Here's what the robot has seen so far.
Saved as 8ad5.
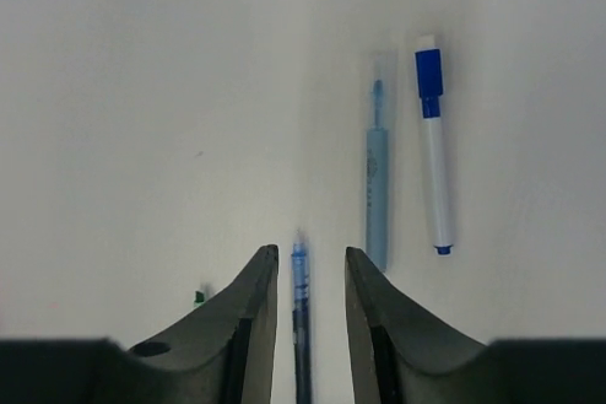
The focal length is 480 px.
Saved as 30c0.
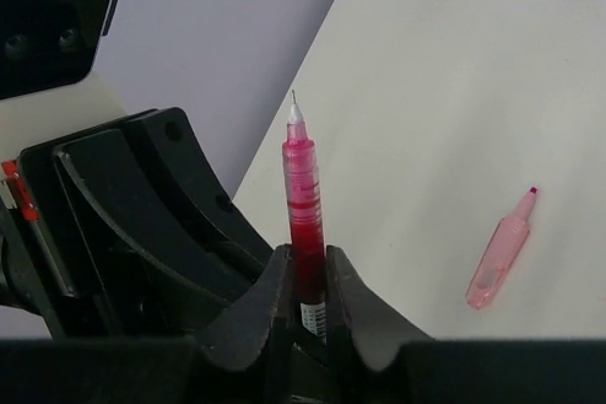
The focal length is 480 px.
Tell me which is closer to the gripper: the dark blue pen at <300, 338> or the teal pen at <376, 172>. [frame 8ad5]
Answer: The teal pen.
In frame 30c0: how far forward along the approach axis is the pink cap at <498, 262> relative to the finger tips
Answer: 14.1 cm.
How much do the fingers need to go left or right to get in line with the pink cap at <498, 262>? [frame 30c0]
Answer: 15.9 cm right.
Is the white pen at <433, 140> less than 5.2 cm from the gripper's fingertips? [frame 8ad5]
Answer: No.
